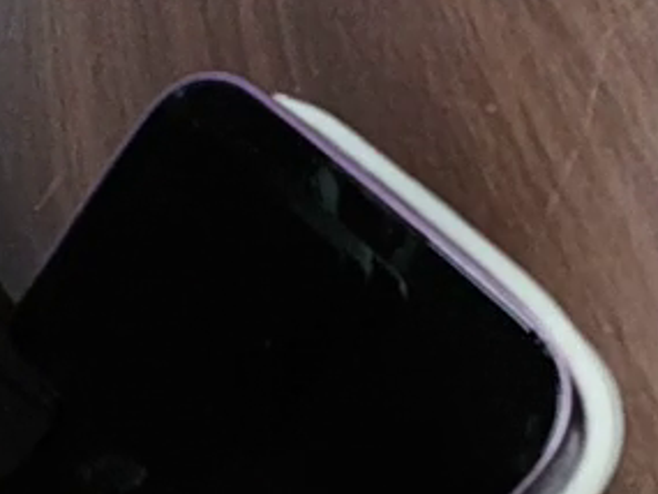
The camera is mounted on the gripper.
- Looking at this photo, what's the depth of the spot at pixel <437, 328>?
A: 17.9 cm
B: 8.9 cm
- B
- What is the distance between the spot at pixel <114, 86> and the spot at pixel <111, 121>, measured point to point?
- 0.7 cm.
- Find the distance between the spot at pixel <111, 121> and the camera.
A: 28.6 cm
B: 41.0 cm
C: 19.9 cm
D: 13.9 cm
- D
